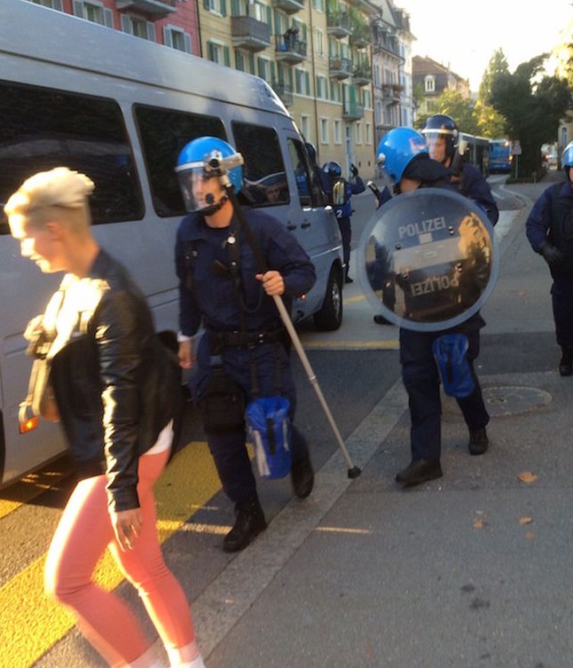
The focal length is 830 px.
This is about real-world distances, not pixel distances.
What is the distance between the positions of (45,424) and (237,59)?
4479 cm

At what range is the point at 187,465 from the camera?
5296 millimetres

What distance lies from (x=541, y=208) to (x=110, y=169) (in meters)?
3.25

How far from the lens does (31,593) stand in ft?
12.1

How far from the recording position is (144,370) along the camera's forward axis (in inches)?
95.0

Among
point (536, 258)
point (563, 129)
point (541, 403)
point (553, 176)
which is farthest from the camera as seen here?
point (563, 129)

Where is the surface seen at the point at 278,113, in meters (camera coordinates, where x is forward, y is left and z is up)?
(7.84, 0.07, 2.08)

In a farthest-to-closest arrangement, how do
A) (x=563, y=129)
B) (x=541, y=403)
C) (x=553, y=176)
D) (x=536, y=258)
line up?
(x=563, y=129)
(x=553, y=176)
(x=536, y=258)
(x=541, y=403)

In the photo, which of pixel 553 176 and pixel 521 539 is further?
pixel 553 176

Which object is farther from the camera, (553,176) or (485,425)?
(553,176)

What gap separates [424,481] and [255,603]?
4.93 feet

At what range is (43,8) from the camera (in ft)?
14.0

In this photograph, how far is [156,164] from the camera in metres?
5.38

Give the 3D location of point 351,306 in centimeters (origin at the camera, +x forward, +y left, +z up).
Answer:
(1094, -86, 36)

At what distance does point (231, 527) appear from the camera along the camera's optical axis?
4.21m

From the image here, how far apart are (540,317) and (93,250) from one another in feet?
24.6

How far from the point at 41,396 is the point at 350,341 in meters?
6.28

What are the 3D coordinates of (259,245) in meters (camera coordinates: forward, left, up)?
(3.73, 0.12, 0.40)

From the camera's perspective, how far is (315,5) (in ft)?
193

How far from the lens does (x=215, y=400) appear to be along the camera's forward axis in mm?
3762

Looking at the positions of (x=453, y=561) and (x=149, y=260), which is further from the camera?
(x=149, y=260)

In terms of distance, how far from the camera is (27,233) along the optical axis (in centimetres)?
238

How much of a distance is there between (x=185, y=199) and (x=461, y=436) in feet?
8.73
